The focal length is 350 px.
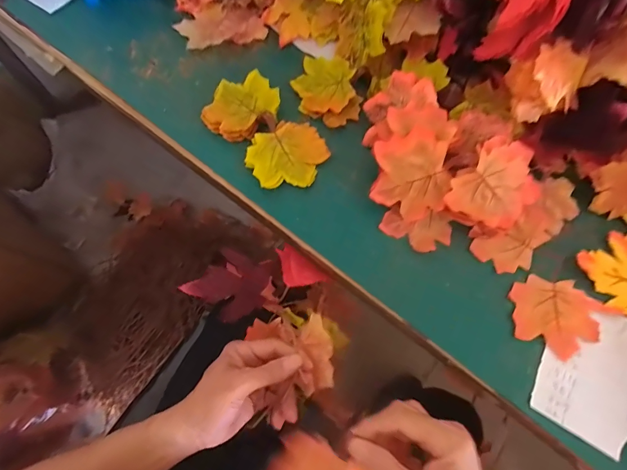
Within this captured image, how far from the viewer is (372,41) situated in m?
0.425

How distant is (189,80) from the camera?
46.0cm

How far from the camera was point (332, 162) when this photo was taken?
0.429 metres

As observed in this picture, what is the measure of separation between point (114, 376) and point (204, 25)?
0.765 m

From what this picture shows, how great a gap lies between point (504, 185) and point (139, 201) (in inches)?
40.83

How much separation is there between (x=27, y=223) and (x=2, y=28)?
27.86 inches

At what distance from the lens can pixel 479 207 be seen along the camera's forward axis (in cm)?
37.2

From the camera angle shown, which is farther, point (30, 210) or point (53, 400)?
point (30, 210)

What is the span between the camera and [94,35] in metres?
0.464

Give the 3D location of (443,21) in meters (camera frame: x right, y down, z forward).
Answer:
(0.156, -0.257, 0.415)

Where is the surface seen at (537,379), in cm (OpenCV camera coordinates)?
(22.2, 14.3, 34.1)

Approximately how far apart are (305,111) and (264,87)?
0.061 metres

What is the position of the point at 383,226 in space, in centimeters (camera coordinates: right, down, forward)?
(8.0, -0.9, 39.7)

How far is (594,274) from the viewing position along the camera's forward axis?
374mm

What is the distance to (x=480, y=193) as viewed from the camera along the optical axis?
0.364m

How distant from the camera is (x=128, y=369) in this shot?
0.817 m

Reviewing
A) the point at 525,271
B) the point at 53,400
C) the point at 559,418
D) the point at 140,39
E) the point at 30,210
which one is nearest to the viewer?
the point at 559,418

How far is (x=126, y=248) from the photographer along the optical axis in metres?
1.000

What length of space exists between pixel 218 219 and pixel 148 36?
0.640 m

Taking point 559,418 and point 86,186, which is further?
point 86,186

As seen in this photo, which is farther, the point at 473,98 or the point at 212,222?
the point at 212,222

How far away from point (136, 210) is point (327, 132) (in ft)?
2.784

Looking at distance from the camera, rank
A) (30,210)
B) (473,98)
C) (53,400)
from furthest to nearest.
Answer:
(30,210) → (53,400) → (473,98)
